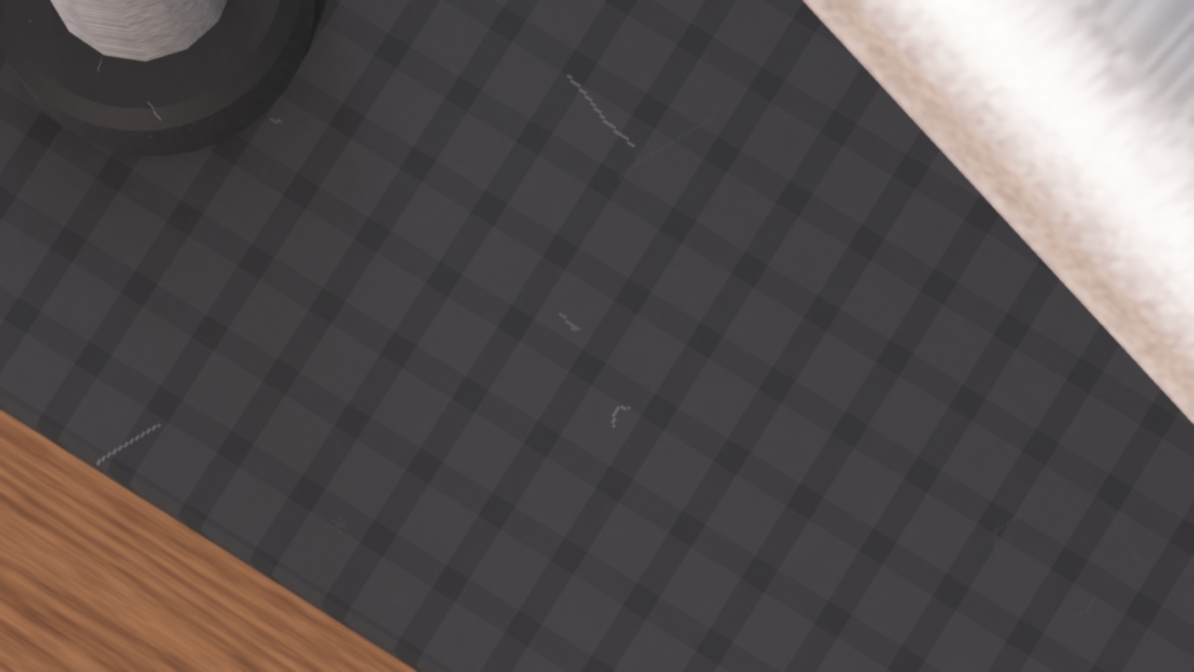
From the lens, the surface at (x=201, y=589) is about 63 inches away.
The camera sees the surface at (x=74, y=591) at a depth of 63 inches.
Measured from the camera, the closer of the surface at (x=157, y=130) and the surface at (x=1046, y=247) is the surface at (x=1046, y=247).
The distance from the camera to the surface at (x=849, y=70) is 40 inches.
